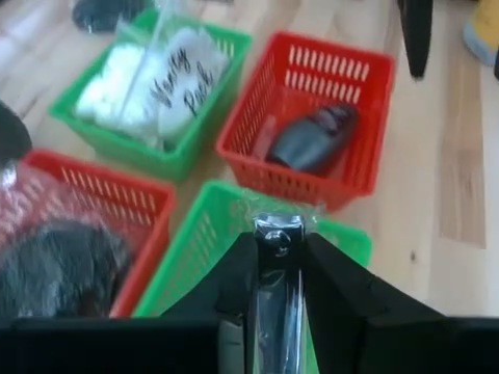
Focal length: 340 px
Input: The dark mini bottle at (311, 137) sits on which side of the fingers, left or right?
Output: right
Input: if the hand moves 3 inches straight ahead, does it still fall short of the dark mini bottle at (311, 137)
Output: yes
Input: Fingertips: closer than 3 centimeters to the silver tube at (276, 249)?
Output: yes
